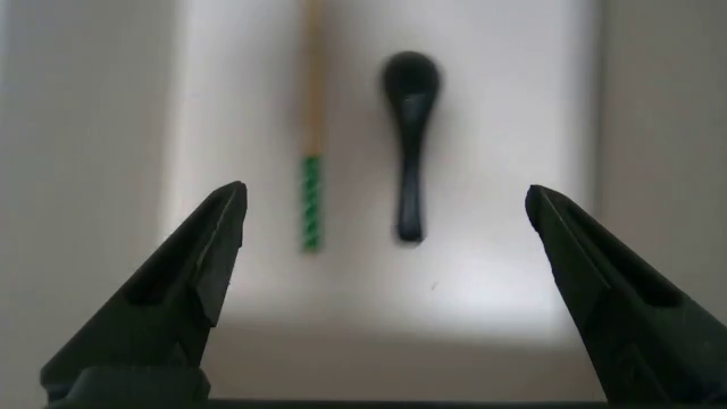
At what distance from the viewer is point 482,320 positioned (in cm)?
28.1

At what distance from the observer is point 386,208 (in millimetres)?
294

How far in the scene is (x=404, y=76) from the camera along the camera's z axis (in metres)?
0.279

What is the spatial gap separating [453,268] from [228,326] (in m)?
0.184

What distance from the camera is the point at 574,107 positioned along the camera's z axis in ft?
0.916

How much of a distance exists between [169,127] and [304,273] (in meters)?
0.159

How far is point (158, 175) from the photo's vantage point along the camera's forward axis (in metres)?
0.284

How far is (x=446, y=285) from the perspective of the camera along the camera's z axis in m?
0.286

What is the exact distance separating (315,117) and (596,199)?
0.718 feet

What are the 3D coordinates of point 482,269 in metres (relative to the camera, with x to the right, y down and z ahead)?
(0.092, 0.051, 0.284)

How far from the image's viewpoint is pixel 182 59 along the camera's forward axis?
30.1 cm

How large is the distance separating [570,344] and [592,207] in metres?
0.103

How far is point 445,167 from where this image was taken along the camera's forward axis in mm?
291

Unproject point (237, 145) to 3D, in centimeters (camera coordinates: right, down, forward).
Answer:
(-10.1, -4.7, 30.4)

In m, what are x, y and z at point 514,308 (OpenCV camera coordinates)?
(0.115, 0.080, 0.280)

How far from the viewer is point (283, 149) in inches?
11.92

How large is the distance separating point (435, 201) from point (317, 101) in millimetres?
124
